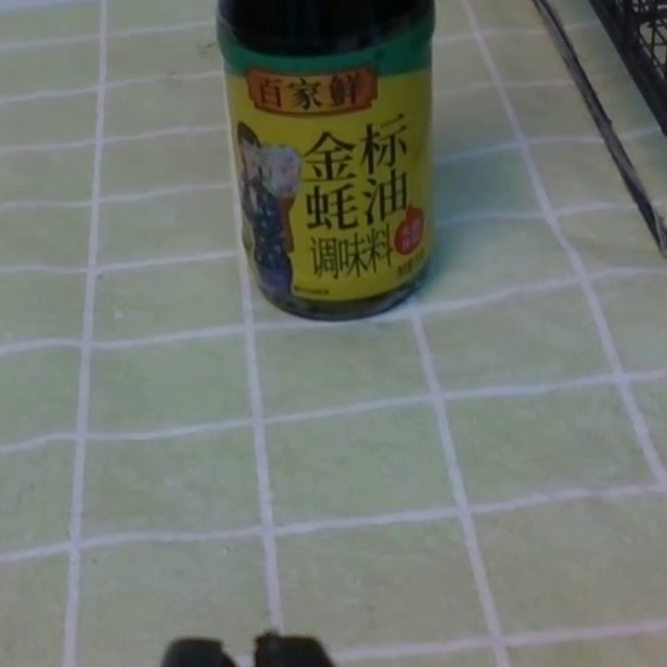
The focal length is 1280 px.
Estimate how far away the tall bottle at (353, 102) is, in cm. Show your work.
True size ≈ 5.3 cm
Opposite edges: (228, 102), (430, 102)
Size in the image = 430 - 228 = 202 px
Distance from the camera = focal length * true size / size in the image = 1280 * 5.3 / 202 = 33.6 cm
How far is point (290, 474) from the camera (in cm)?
32.7
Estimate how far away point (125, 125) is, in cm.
46.7
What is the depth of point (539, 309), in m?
0.362
